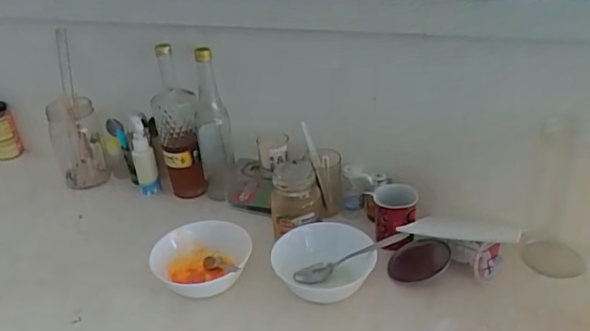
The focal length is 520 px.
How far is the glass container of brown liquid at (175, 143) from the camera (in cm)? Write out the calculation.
Endpoints: (171, 88), (196, 197)
True size ~ 19.2 cm
Size in the image = sqrt((196 - 171)**2 + (197 - 88)**2) = 112 px
Distance = focal length * true size / size in the image = 520 * 19.2 / 112 = 89.1 cm
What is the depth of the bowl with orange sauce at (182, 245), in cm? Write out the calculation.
Endpoints: (148, 257), (249, 257)
True size ~ 14.6 cm
Size in the image = 249 - 148 = 101 px
Distance = focal length * true size / size in the image = 520 * 14.6 / 101 = 75.2 cm
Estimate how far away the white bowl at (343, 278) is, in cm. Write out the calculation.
Endpoints: (270, 259), (377, 259)
True size ~ 15.1 cm
Size in the image = 377 - 270 = 107 px
Distance = focal length * true size / size in the image = 520 * 15.1 / 107 = 73.4 cm
